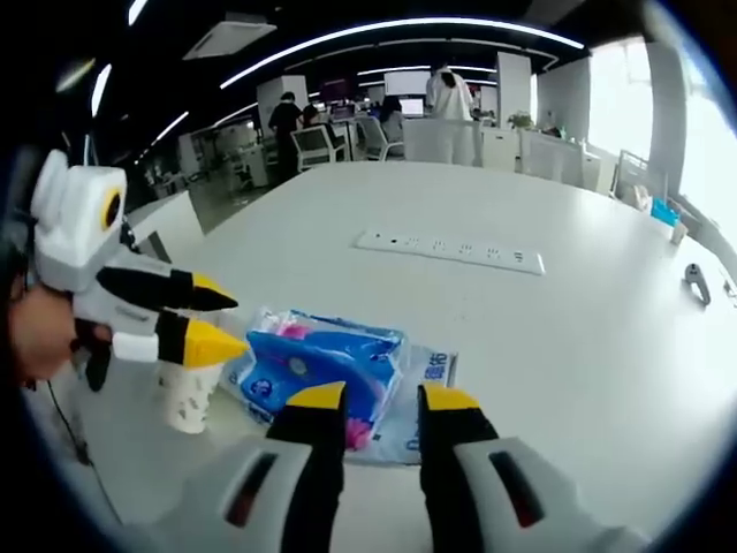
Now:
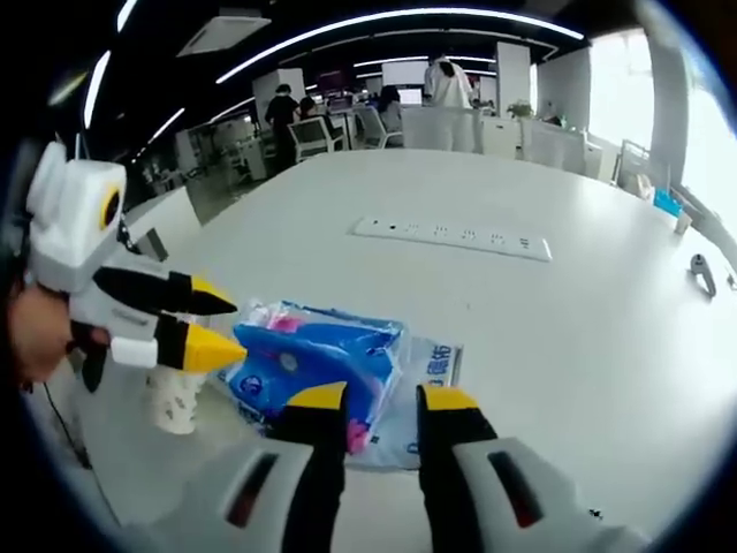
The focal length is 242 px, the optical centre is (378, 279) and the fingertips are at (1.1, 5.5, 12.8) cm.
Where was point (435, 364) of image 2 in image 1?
[432, 369]
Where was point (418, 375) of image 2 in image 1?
[417, 378]
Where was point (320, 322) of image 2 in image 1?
[327, 330]
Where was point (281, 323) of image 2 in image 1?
[290, 330]
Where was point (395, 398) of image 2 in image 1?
[396, 399]
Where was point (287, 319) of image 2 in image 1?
[295, 327]
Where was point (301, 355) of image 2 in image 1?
[310, 360]
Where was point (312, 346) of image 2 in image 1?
[320, 351]
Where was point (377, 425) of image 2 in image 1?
[379, 424]
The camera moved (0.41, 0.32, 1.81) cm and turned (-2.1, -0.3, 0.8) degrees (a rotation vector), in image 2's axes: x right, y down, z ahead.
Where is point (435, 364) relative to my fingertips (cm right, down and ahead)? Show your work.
Same point in image 1: (432, 369)
Lens distortion: small
Without the rotation = (432, 369) rotated by (2.1, 0.3, -0.8) degrees = (434, 358)
Disparity in y = 358 - 364 = -6 px, too small to triangulate
Depth by eye ≈ 17.3 cm
Right of the camera ≈ 4.3 cm
Down from the camera ≈ 6.5 cm
Offset = (right, down, depth) - fingertips = (4.3, 6.5, 17.3) - (1.1, 5.5, 12.8) = (3.2, 1.0, 4.5) cm
Is that point where the fingertips would close? no
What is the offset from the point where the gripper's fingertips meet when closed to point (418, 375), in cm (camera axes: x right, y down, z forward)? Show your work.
Same point in image 1: (417, 378)
Lens distortion: small
Without the rotation = (417, 378) rotated by (2.1, 0.3, -0.8) degrees = (419, 367)
Disparity in y = 367 - 375 = -8 px, too small to triangulate
Depth by eye ≈ 17.0 cm
Right of the camera ≈ 3.0 cm
Down from the camera ≈ 7.2 cm
Offset = (right, down, depth) - fingertips = (3.0, 7.2, 17.0) - (1.1, 5.5, 12.8) = (1.9, 1.7, 4.2) cm
Is that point where the fingertips would close? no
